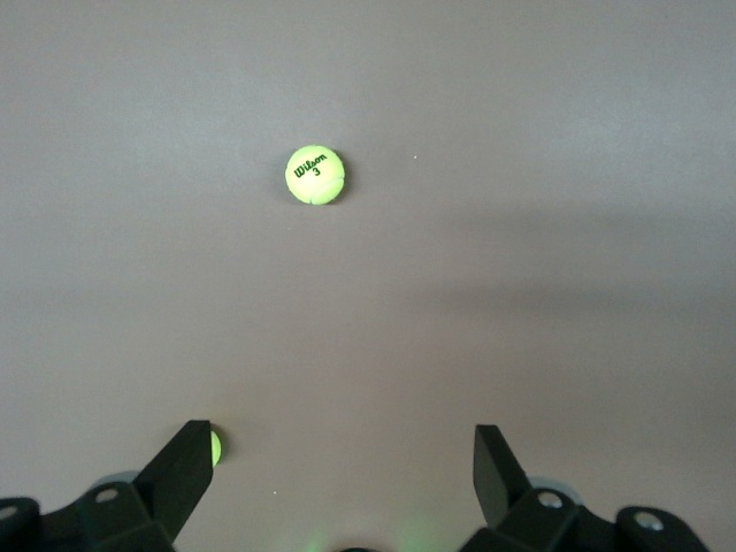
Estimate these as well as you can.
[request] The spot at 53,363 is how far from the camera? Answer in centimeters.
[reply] 63.8
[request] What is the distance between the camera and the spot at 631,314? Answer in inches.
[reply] 23.4
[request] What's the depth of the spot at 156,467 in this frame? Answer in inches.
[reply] 4.6
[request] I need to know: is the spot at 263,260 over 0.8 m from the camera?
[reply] no
